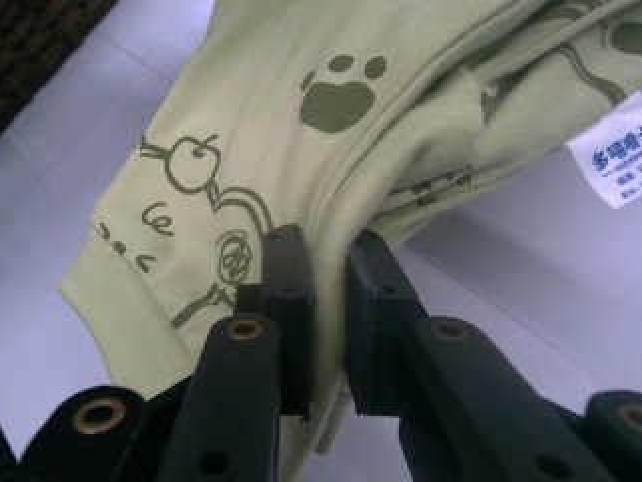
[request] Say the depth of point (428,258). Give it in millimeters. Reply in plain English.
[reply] It's about 189 millimetres away.
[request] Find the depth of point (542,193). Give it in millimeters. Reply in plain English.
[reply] 187 millimetres.
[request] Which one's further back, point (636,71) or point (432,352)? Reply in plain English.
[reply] Probably point (636,71).
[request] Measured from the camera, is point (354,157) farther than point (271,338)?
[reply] Yep
